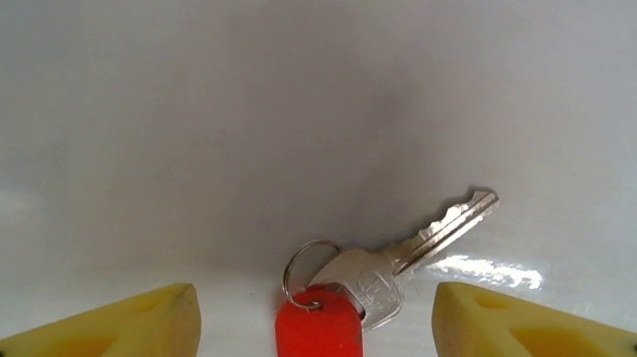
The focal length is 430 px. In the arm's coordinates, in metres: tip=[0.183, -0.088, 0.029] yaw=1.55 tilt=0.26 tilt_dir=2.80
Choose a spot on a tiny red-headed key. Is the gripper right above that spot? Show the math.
Tiny red-headed key: at (320, 341)
Where the gripper would land: (311, 274)
Gap right in the picture: about 0.001 m
Gap up in the picture: about -0.014 m
Picture right, in the arm's axes = (cos(yaw), sin(yaw)) = (cos(1.55), sin(1.55)) = (0.021, 1.000)
Picture up, in the arm's axes = (-sin(yaw), cos(yaw)) = (-1.000, 0.021)
Move = gap right * picture right + gap up * picture up = 0.001 * (0.021, 1.000) + (-0.014) * (-1.000, 0.021) = (0.014, 0.001) m
Goal = tip + move = (0.183, -0.088) + (0.014, 0.001) = (0.197, -0.087) m
Distance to move = sqrt(0.014^2 + 0.001^2) = 0.014 m
Lined up (within 0.02 m)? 0.014 < 0.02, so yes
